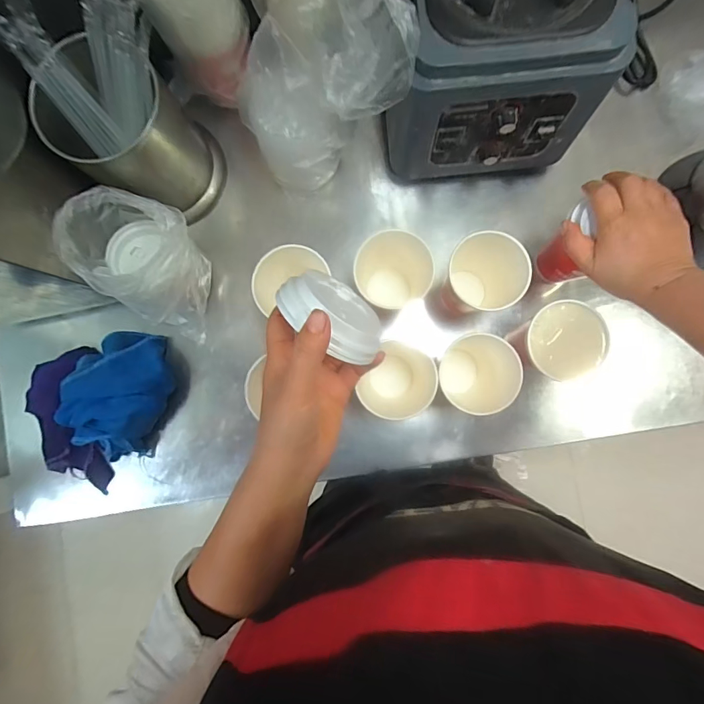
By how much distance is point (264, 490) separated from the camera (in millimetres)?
296

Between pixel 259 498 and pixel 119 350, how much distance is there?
0.34 meters

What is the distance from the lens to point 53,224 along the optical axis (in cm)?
42.8

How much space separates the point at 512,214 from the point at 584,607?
0.51m

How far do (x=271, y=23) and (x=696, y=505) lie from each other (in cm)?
149.6

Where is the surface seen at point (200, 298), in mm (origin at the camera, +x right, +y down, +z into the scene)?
(-189, -67, 548)

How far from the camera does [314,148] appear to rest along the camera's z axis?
497 mm

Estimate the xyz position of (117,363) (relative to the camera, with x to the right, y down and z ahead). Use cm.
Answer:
(-28.5, 1.3, 53.4)

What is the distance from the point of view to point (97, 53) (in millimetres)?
440

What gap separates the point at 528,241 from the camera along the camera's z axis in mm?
590

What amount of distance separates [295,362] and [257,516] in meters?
0.11

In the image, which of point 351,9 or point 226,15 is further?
point 226,15

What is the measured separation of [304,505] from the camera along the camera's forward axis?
0.31 metres

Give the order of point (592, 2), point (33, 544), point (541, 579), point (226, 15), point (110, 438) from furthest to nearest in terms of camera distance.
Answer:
point (33, 544) → point (110, 438) → point (226, 15) → point (592, 2) → point (541, 579)

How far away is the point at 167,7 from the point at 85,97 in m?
0.13

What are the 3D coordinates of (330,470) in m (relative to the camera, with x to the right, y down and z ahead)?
(-0.028, 0.155, 0.573)

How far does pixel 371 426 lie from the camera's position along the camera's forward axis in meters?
0.58

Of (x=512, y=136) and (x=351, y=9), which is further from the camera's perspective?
(x=512, y=136)

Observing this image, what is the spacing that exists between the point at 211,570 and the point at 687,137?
2.399ft

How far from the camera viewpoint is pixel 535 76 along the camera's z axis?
0.41m

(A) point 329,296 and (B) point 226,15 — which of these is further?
(B) point 226,15

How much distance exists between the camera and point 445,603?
19.1cm

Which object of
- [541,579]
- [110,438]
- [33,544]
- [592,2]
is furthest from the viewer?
[33,544]
